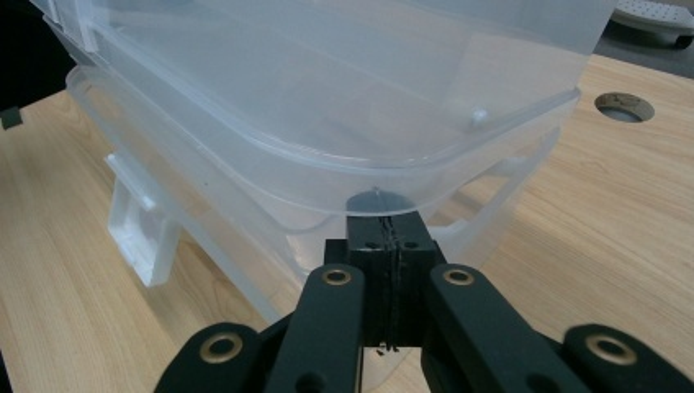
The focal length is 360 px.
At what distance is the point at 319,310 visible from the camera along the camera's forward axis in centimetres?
6.5

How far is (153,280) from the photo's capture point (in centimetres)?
20.2

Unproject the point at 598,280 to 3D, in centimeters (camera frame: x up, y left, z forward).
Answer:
(-5.5, -16.7, 23.3)

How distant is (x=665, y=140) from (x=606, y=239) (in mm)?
138

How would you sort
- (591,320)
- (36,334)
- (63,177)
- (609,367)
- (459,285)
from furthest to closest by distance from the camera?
(63,177), (36,334), (591,320), (459,285), (609,367)

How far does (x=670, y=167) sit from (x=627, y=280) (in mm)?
128

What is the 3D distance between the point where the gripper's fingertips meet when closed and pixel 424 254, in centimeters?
3.0

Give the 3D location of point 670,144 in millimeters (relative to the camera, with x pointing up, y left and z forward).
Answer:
(46, -282, 307)

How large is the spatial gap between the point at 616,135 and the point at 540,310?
0.202 metres

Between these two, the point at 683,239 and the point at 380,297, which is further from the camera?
the point at 683,239

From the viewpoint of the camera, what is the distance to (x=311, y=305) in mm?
66

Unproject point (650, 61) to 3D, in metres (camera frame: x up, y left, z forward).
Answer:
(0.516, -1.156, 1.336)

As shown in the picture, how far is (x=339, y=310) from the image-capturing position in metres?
0.065

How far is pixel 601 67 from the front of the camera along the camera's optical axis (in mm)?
390

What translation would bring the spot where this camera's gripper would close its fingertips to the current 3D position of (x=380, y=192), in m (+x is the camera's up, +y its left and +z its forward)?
(0.010, -0.002, 0.004)

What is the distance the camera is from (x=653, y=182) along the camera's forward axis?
28.2 cm

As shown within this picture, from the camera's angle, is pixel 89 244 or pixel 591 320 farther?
pixel 89 244

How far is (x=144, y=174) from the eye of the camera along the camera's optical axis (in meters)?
0.199

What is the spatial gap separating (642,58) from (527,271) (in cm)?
162.0

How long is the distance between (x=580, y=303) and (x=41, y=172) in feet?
1.608

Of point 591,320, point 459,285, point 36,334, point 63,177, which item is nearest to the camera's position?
point 459,285

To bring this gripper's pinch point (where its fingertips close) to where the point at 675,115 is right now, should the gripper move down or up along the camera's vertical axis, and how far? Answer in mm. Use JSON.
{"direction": "up", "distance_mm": 85}

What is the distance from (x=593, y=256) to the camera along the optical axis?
0.804 feet

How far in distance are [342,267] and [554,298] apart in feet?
0.682

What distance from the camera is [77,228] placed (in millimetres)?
307

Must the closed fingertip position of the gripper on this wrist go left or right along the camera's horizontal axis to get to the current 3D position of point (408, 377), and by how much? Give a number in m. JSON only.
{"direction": "right", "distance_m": 0.027}

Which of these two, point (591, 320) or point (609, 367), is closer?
point (609, 367)
